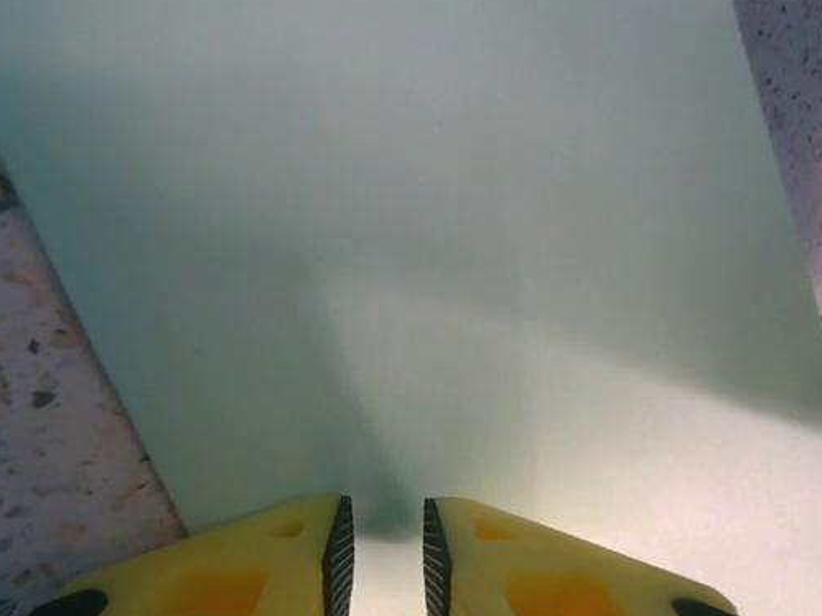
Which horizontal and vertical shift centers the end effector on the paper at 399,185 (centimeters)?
0 right, 5 up
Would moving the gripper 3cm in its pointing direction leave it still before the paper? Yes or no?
no
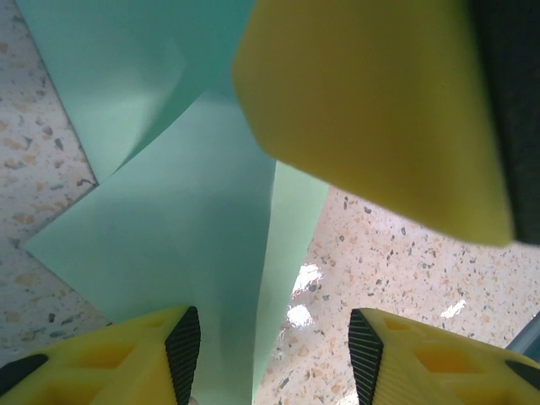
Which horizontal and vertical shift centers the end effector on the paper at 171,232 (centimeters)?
3 left, 2 up
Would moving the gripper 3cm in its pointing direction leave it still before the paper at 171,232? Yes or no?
no
